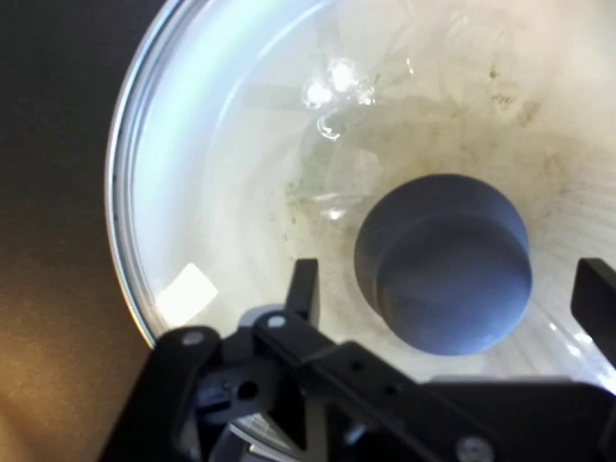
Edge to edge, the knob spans 2.4 in.
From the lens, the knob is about 6.1 in away.
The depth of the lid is 10.2 in.
